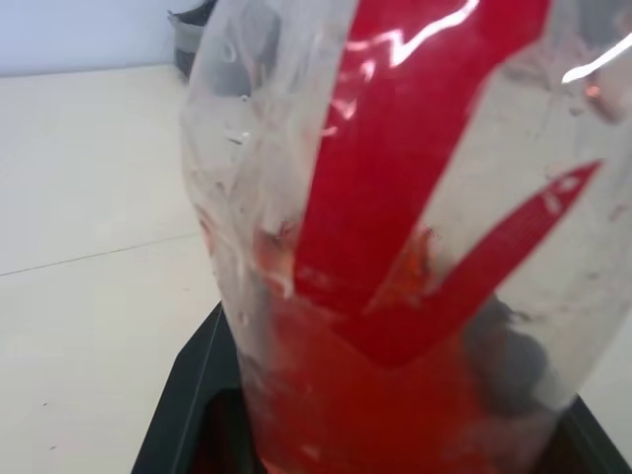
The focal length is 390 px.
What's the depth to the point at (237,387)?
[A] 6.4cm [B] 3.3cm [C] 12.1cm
A
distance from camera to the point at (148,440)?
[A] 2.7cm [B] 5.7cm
B
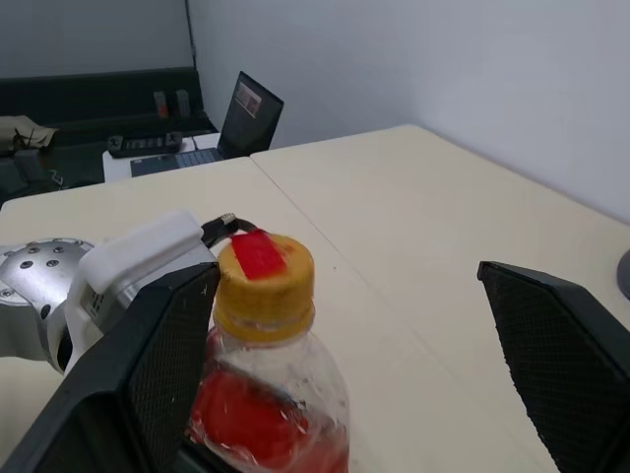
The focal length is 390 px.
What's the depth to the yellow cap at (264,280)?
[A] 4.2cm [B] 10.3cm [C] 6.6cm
B
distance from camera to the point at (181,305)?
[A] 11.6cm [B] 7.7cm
B
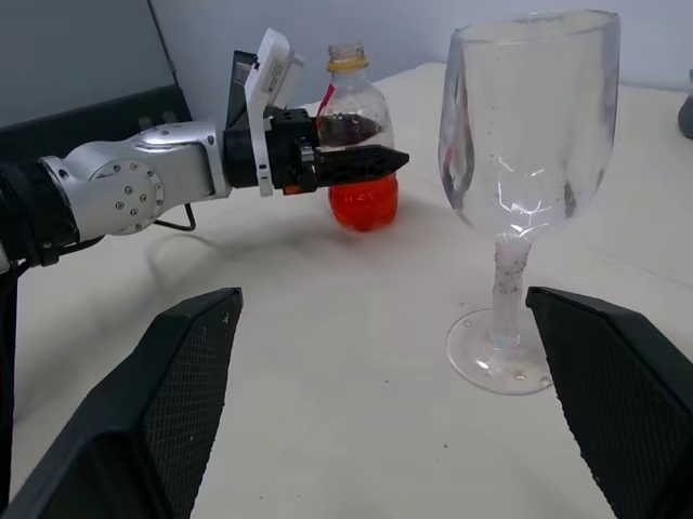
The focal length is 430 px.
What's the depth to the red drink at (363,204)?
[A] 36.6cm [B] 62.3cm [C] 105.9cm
A
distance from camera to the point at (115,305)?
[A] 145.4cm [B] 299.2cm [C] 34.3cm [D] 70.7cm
C
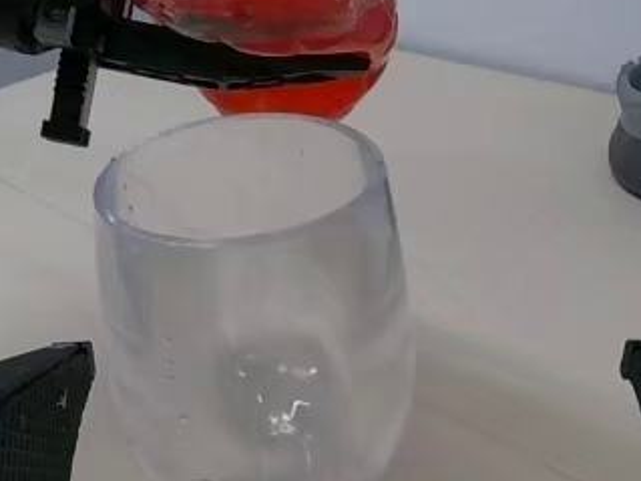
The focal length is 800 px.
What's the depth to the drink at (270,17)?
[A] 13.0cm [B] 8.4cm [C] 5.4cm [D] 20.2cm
D
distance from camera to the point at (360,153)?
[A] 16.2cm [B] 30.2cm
A
